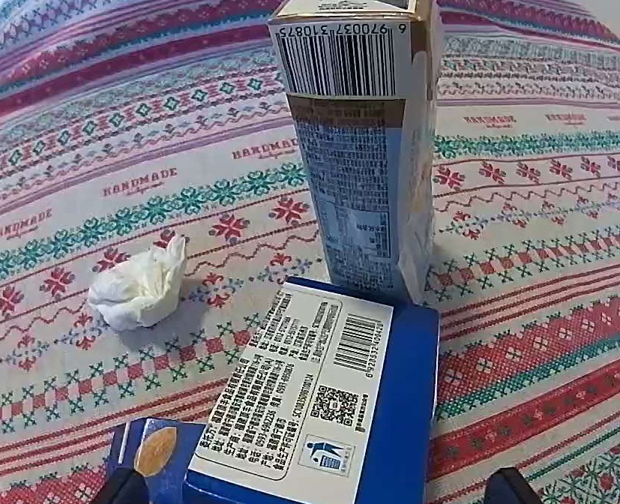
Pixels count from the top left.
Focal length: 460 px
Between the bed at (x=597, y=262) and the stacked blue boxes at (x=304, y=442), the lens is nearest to the stacked blue boxes.
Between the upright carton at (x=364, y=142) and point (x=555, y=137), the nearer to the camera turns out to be the upright carton at (x=364, y=142).
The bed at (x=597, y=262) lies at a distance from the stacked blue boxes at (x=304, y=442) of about 175 mm.
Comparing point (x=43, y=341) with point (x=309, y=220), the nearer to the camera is point (x=43, y=341).
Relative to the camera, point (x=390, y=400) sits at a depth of 115 mm.
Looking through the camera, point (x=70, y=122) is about 256 mm away.
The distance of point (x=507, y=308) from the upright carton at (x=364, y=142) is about 108 mm.
